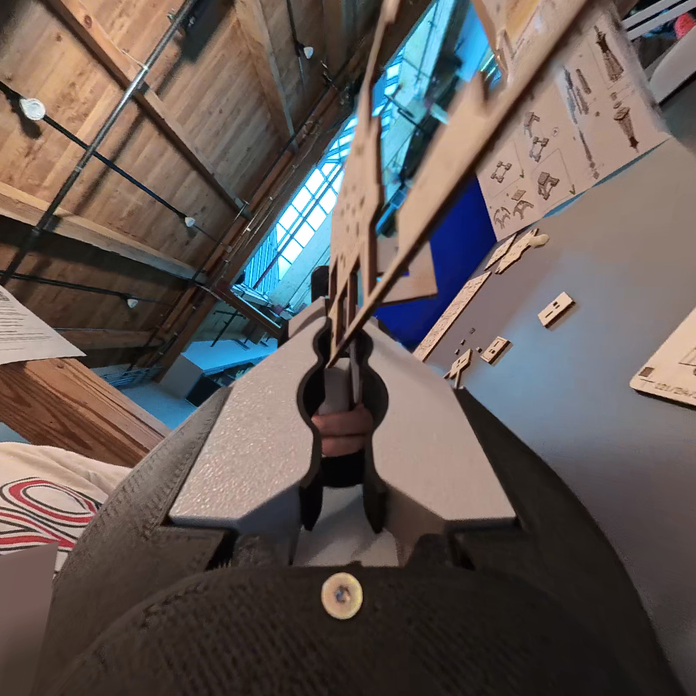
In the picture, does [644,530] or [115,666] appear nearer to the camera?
[115,666]

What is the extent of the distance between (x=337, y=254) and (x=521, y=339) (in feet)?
0.576

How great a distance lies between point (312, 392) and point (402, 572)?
0.192ft

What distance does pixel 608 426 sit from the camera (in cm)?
13.8

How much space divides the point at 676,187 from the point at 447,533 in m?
0.266

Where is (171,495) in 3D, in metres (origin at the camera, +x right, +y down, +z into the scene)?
(-0.034, 0.028, 0.066)

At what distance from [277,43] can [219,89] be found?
0.948 m

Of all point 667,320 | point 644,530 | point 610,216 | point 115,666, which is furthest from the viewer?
point 610,216

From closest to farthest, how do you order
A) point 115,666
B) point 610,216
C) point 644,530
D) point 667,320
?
1. point 115,666
2. point 644,530
3. point 667,320
4. point 610,216

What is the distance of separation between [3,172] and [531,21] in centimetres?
346.5

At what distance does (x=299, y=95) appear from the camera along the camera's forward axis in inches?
191.47

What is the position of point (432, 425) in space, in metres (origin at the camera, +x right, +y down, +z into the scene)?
(0.020, 0.018, 0.083)

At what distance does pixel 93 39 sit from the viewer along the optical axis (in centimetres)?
217.2

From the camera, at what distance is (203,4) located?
2476mm

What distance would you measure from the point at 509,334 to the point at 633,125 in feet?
0.623

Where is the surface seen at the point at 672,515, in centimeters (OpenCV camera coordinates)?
(9.0, 4.7, 9.9)

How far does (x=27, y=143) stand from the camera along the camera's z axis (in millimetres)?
2474

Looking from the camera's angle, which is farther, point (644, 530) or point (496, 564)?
point (644, 530)

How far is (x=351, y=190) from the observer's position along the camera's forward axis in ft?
0.418

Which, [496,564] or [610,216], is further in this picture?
[610,216]

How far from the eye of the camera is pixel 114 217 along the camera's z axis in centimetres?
354.6

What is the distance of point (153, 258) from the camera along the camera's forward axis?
402.7 centimetres

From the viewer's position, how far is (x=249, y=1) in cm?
300.8
